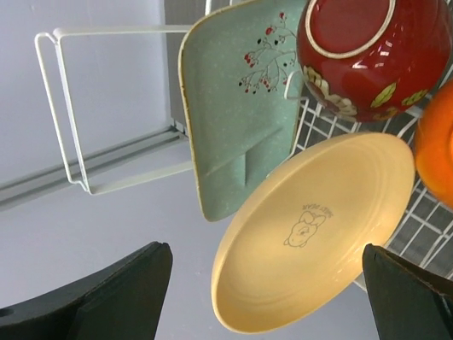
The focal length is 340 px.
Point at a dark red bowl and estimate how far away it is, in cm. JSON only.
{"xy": [372, 55], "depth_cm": 20.9}
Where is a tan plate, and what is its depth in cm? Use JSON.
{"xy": [291, 249], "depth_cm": 28.7}
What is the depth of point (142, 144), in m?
0.656
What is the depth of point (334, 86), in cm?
23.3
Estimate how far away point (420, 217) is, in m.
0.342
